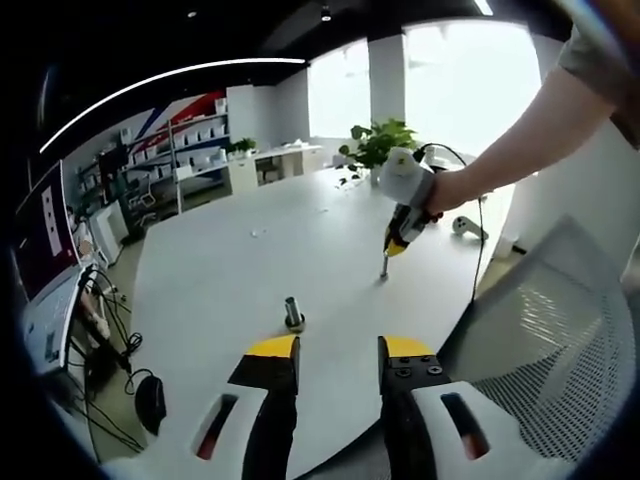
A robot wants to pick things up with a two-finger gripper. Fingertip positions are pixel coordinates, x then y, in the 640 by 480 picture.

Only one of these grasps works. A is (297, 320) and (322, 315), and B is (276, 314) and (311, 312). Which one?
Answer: B

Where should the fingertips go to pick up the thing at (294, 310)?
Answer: [[277, 309], [311, 317]]

